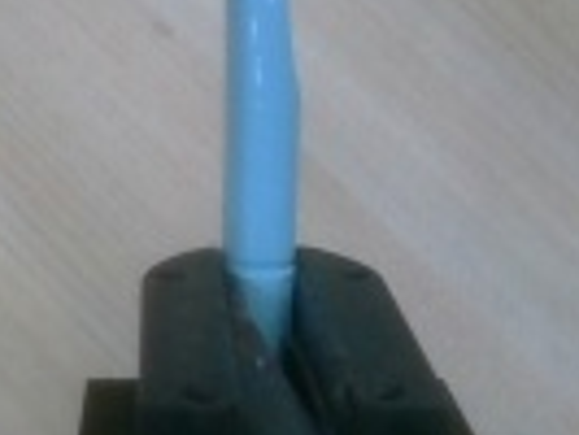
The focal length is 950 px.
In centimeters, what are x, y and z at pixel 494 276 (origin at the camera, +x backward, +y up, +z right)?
(-16.8, -1.0, 3.4)

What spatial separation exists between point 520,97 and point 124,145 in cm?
7.1

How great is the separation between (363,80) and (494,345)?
0.053m

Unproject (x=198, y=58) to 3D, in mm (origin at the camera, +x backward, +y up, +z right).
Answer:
(-177, 29, -17)

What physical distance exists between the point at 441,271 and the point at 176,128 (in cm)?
5.4

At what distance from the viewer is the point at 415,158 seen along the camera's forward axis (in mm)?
173

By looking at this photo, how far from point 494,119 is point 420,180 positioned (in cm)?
1.7

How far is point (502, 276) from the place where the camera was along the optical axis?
0.168 m

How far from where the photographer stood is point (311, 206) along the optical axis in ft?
0.558

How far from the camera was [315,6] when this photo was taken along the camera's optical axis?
180 millimetres

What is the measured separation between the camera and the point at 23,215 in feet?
0.552

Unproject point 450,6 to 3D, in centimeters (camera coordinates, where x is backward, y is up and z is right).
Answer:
(-18.1, 3.9, 2.9)

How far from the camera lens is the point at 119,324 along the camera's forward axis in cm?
16.3

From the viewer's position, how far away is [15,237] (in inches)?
6.58

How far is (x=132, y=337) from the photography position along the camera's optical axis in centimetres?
16.2

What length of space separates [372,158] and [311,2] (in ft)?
0.107

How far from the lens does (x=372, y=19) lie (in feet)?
0.590
